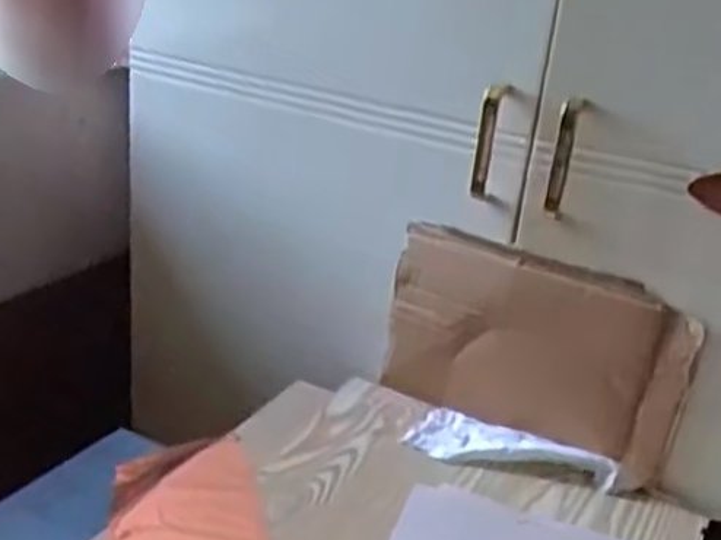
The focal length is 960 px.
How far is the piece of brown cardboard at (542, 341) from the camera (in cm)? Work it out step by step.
Opposite edges: (389, 319), (684, 403)
Actual size ≈ 27.7 cm
Apparent size = sqrt((684 - 389)^2 + (403 - 319)^2) = 307 px
Depth = focal length * actual size / apparent size = 960 * 27.7 / 307 = 86.6 cm
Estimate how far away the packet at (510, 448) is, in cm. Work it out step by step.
Opposite edges: (413, 425), (614, 486)
Actual size ≈ 18.8 cm
Apparent size = sqrt((614 - 413)^2 + (486 - 425)^2) = 210 px
Depth = focal length * actual size / apparent size = 960 * 18.8 / 210 = 85.9 cm
